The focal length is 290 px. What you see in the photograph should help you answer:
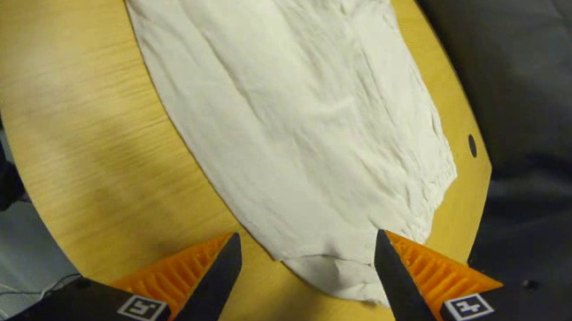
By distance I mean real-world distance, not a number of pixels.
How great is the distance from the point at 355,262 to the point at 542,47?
615 millimetres

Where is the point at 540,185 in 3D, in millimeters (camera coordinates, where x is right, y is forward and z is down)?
(702, 553, 121)

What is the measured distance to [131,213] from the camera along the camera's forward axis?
0.413 feet

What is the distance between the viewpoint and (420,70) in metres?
0.400

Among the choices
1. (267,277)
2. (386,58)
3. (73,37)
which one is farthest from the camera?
(386,58)

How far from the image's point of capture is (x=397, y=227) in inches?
9.65

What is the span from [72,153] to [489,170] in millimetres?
788

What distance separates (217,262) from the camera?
0.122m

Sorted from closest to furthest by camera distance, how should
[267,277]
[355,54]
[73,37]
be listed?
1. [73,37]
2. [267,277]
3. [355,54]

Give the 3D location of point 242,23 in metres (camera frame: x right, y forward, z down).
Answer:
(-0.032, 0.171, -0.105)

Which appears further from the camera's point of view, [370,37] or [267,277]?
[370,37]

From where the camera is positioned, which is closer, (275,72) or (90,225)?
(90,225)

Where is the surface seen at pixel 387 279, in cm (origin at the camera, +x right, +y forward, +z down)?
(4.8, 12.3, 6.9)

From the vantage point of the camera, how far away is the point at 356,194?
0.707ft

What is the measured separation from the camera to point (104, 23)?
0.123 metres

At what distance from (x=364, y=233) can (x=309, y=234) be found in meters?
0.055

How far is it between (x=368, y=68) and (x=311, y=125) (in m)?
0.097

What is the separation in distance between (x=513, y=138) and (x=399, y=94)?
0.504 meters

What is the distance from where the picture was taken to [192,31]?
15.3 centimetres

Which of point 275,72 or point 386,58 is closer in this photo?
point 275,72

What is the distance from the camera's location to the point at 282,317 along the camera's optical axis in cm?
16.5

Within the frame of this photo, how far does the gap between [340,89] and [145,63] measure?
147 mm

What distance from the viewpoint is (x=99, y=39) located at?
4.78 inches
